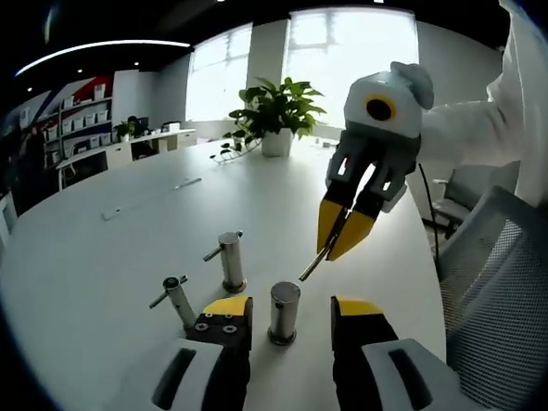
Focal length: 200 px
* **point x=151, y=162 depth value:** 0.740 m
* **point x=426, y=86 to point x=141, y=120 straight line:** 4.015 m
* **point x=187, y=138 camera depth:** 2.904 m
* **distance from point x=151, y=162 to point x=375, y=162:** 0.871 m
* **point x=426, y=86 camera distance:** 0.110 m
